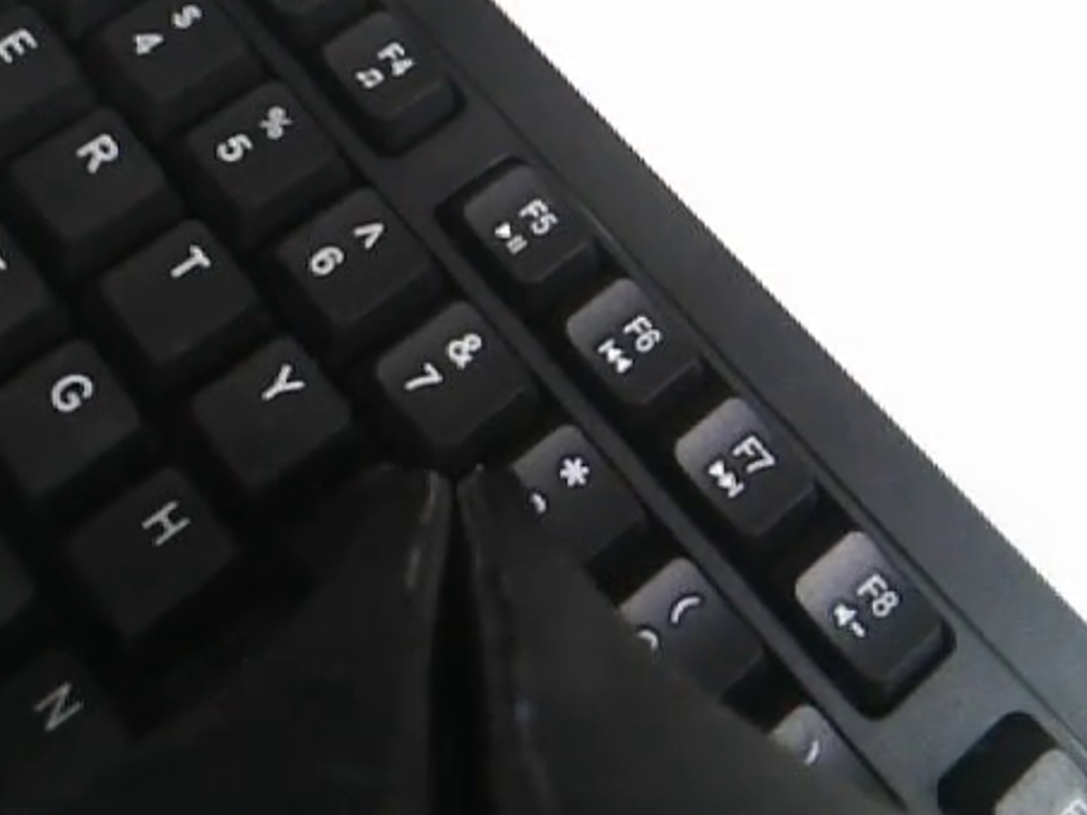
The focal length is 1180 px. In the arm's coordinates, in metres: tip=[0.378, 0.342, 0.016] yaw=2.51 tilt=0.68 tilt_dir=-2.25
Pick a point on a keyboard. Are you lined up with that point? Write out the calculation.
Keyboard: at (131, 200)
Going straight down, the gripper lands at: (445, 625)
Offset right in the image ≈ -0.038 m
Offset up in the image ≈ 0.049 m
Image right, in the arm's axes = (cos(yaw), sin(yaw)) = (cos(2.51), sin(2.51)) = (-0.807, 0.590)
Image up, in the arm's axes = (-sin(yaw), cos(yaw)) = (-0.590, -0.807)
Move = offset right × image right + offset up × image up = -0.038 × (-0.807, 0.590) + 0.049 × (-0.590, -0.807) = (0.002, -0.062) m
Goal = tip + move = (0.378, 0.342) + (0.002, -0.062) = (0.380, 0.280) m
Distance to move = √(0.002² + (-0.062)²) = 0.062 m
Lined up (within 0.02 m)? 0.062 ≥ 0.02, so no
